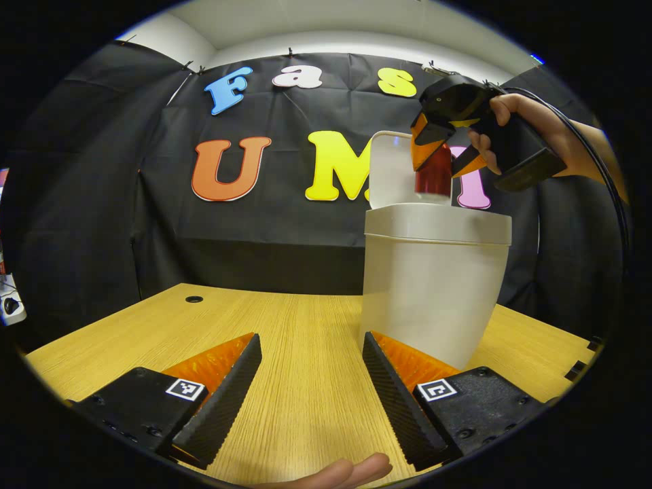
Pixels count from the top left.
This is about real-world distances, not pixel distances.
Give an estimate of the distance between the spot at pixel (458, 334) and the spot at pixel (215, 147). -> 877 millimetres
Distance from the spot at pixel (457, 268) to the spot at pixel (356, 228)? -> 478 millimetres
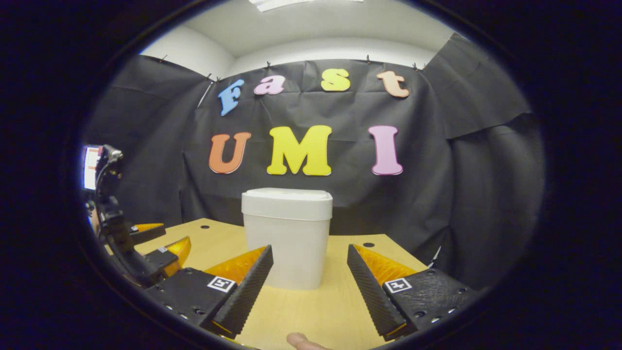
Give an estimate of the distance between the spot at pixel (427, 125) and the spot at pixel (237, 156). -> 1157 millimetres
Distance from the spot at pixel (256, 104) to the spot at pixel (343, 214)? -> 922 millimetres
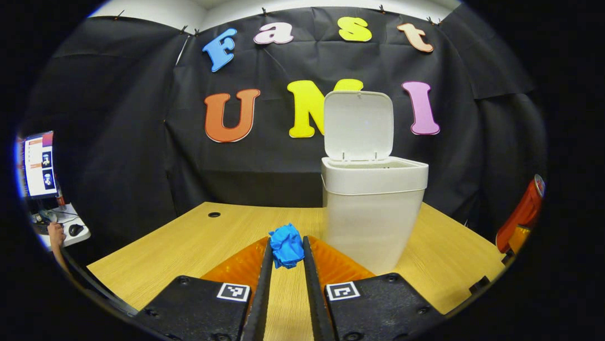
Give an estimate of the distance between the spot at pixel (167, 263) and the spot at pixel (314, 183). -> 613 millimetres
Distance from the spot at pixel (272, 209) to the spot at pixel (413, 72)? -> 996 millimetres
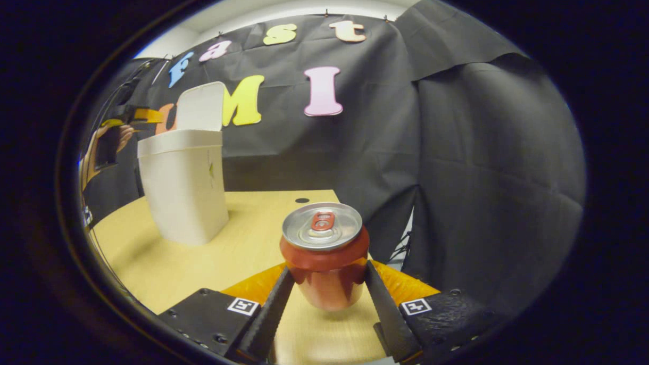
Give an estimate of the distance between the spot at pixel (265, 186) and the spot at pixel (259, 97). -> 499 millimetres
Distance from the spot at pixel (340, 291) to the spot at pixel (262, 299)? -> 59 millimetres
